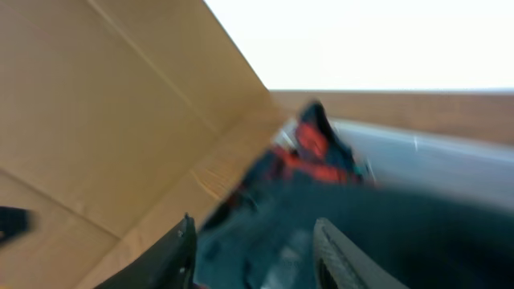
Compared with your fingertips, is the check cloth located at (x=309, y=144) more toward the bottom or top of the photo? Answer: Top
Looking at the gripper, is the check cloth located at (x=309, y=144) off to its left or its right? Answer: Right
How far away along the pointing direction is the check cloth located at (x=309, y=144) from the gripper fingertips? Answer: Approx. 0.168 m
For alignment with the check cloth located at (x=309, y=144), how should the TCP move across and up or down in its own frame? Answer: 0.054 m to the right, then 0.040 m down
